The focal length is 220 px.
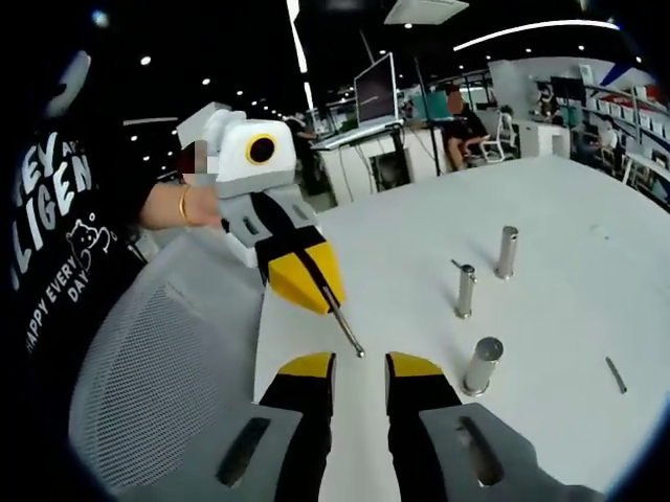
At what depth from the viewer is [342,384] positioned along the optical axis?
18.5 centimetres

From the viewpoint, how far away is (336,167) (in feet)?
6.52

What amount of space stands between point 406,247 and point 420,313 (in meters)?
0.14

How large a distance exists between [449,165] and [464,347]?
2.27 m

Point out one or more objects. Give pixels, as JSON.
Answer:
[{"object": "held cotter pin", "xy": [343, 321]}, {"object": "mesh chair", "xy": [158, 367]}]

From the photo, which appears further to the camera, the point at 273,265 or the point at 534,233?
the point at 534,233

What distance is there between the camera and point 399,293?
0.27 m

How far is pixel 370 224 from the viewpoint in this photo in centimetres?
44.3

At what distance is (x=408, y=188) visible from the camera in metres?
0.56

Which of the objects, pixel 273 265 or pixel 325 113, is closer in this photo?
pixel 273 265

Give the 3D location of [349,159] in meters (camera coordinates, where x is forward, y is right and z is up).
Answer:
(1.937, 0.003, 0.896)

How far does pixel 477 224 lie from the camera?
0.34m

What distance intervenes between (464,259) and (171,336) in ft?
1.32

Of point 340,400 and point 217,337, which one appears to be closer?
point 340,400

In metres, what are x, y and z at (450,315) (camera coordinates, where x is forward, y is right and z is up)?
(0.215, 0.109, -0.064)

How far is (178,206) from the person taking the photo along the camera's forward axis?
23.1 centimetres

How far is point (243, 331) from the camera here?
0.30m

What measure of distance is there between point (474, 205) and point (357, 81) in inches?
29.60
